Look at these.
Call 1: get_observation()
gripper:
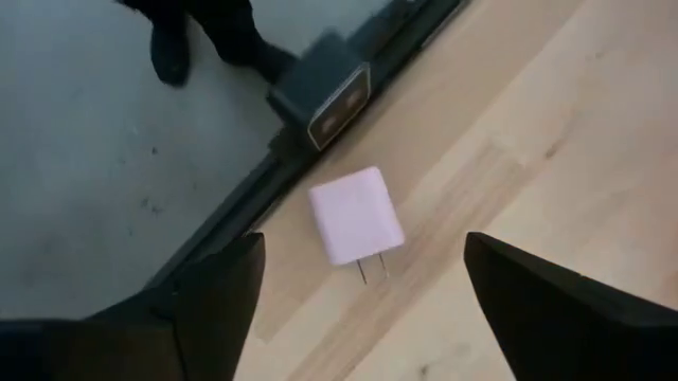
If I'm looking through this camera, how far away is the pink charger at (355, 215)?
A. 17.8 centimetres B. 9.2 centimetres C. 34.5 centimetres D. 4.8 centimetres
A
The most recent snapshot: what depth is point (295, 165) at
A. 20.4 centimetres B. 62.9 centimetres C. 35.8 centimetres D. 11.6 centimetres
A
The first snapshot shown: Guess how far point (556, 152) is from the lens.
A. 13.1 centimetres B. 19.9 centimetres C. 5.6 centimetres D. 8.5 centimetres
B
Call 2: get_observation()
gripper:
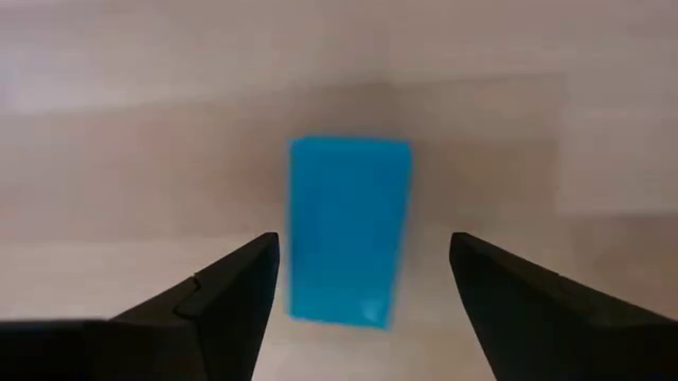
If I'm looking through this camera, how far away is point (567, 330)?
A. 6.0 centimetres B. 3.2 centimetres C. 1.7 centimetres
A
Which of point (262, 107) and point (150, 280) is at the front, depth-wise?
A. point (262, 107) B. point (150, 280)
A
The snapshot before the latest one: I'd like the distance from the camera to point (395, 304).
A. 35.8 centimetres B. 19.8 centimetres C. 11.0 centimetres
B
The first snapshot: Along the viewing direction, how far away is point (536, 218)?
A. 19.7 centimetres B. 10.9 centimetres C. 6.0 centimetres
A
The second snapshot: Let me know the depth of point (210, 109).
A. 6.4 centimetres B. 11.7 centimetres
B
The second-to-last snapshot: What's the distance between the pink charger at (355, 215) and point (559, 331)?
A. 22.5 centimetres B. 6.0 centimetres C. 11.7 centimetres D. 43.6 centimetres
C
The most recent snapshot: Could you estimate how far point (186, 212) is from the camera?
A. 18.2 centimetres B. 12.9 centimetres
B
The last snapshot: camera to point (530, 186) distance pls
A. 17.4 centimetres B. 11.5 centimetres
B
